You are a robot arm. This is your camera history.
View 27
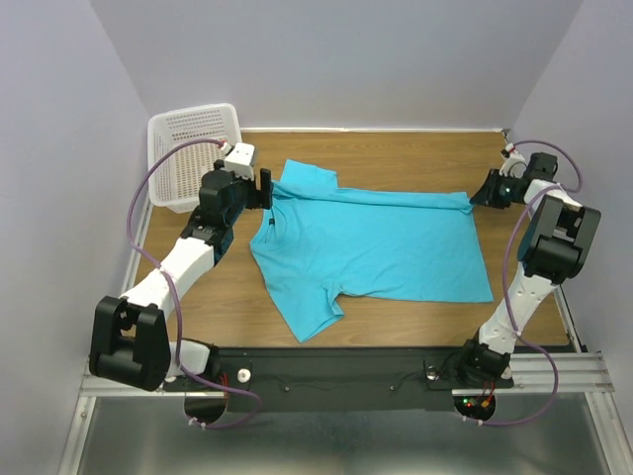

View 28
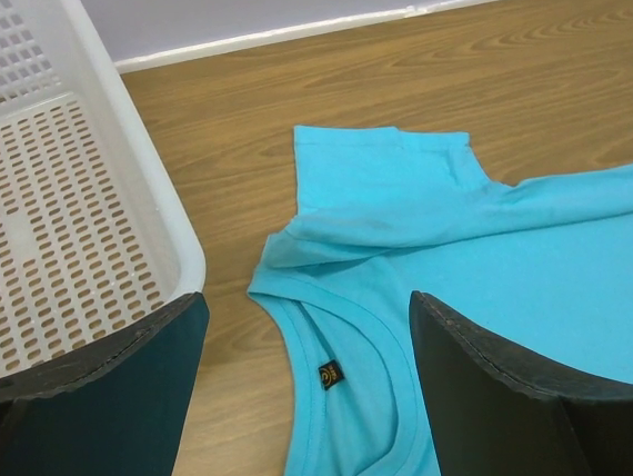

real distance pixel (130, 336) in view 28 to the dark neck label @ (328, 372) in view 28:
23 centimetres
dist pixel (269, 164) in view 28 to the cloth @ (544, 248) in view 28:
25 centimetres
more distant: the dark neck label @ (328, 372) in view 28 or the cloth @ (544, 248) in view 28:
the cloth
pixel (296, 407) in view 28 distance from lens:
31 centimetres
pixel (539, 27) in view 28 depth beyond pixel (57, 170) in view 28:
9 centimetres
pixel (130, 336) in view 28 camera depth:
10 centimetres
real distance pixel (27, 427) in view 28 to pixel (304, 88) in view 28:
43 centimetres
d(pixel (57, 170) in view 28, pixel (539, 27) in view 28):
53 centimetres
